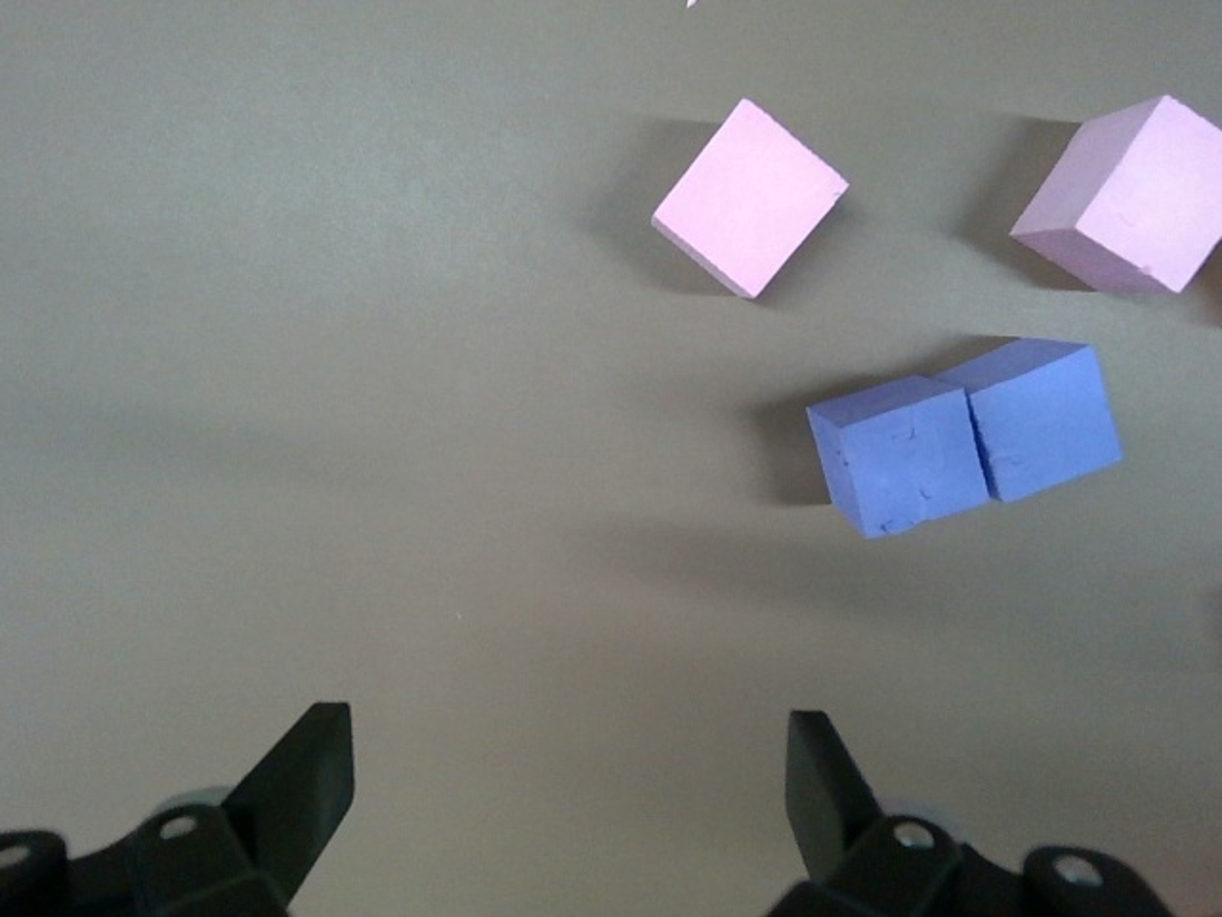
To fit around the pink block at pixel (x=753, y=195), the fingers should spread 58 millimetres.
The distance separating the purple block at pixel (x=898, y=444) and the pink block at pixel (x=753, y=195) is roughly 134 millimetres.
